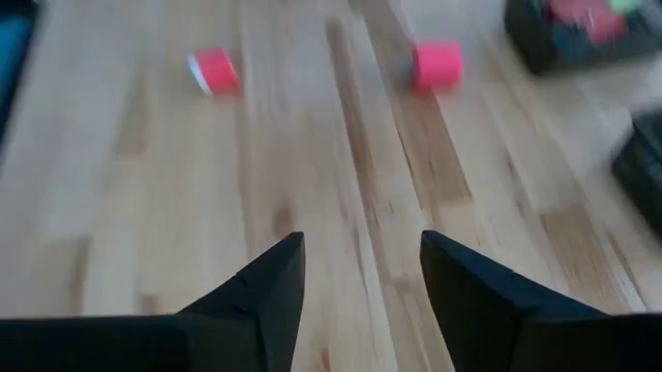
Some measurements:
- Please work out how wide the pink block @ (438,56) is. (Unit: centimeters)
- Maybe 4.1cm.
